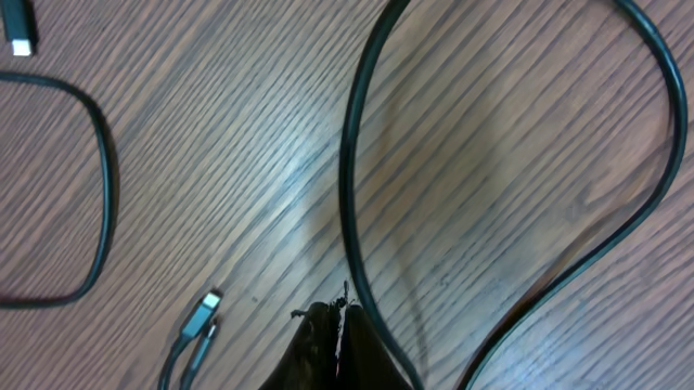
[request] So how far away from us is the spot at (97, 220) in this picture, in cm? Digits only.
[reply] 19.7
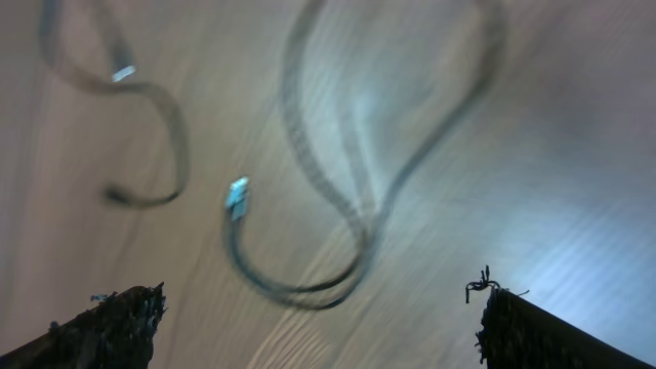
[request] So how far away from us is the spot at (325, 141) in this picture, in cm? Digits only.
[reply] 31.4
